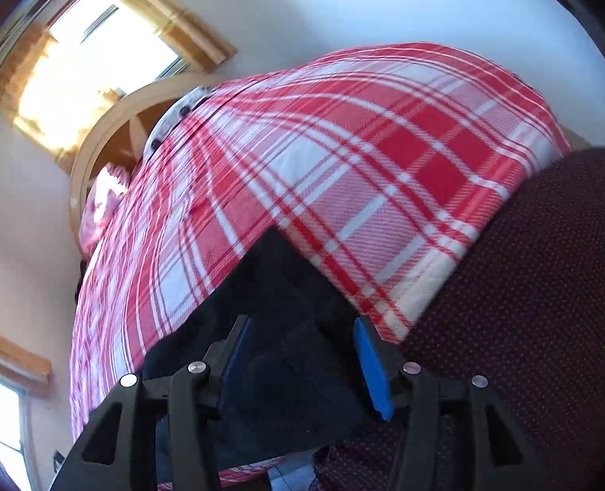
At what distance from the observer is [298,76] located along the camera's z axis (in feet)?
1.292

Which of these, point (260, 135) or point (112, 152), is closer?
point (260, 135)

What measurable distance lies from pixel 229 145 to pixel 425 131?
32.8 centimetres

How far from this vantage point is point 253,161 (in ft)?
0.764

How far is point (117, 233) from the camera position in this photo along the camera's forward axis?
77.9cm

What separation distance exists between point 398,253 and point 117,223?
1.223 m

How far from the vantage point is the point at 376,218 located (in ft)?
0.465

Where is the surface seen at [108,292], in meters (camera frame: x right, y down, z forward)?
(-0.534, 0.124, 0.499)

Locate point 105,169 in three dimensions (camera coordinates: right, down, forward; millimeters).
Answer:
(-1261, -508, 1110)

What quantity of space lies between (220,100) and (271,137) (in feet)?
2.668

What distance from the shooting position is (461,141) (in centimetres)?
13.0

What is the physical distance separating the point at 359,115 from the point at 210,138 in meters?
0.488

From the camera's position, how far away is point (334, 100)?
0.702 ft

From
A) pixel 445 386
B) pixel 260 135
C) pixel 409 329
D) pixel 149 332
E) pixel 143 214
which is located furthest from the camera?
pixel 143 214

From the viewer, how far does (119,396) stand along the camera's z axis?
48mm

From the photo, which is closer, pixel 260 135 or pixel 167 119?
pixel 260 135

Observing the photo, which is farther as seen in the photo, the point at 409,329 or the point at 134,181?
the point at 134,181

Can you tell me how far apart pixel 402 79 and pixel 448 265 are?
0.189m

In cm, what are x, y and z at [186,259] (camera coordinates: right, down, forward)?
(-11.4, 1.3, 21.8)

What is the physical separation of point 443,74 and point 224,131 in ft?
1.523

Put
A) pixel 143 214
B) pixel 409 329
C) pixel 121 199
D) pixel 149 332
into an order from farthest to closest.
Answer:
1. pixel 121 199
2. pixel 143 214
3. pixel 149 332
4. pixel 409 329

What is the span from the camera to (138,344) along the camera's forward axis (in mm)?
215

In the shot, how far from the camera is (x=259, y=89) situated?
1.825 feet
